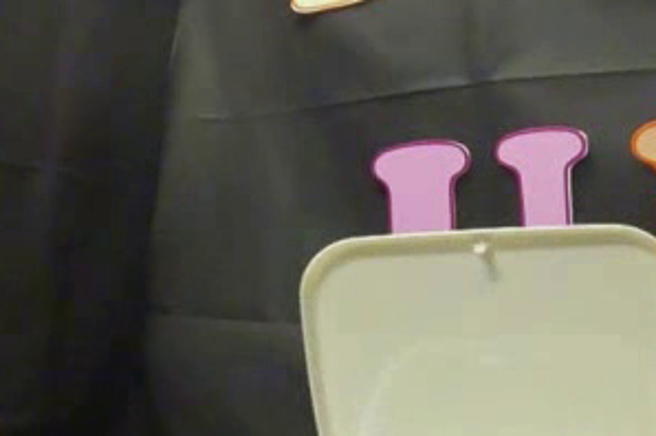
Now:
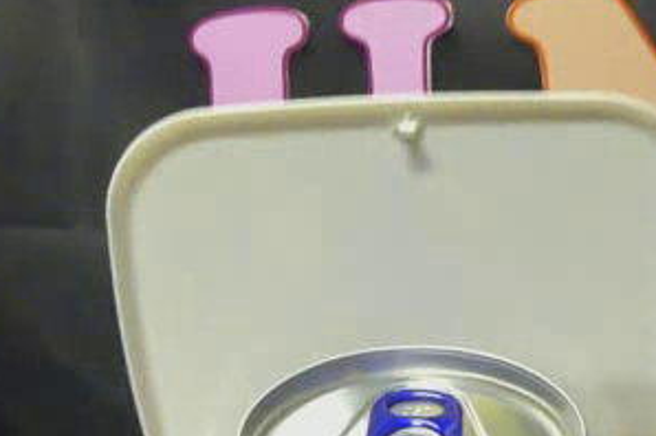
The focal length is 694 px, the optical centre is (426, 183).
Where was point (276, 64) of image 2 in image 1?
[443, 189]
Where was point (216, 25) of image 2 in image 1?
[393, 155]
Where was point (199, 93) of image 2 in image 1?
[379, 215]
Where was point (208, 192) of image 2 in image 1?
[360, 302]
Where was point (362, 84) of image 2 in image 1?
[510, 207]
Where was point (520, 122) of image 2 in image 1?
[558, 246]
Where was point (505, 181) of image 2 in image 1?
[550, 283]
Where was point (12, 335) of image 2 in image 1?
[211, 408]
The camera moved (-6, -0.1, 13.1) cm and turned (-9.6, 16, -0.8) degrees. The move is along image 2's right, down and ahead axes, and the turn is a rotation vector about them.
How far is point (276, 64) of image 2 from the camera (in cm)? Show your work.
In image 1: (443, 189)
Lens distortion: too large to triangulate
Depth ~ 75.6 cm
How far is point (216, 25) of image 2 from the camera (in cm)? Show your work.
In image 1: (393, 155)
Lens distortion: too large to triangulate
Depth ~ 76.7 cm
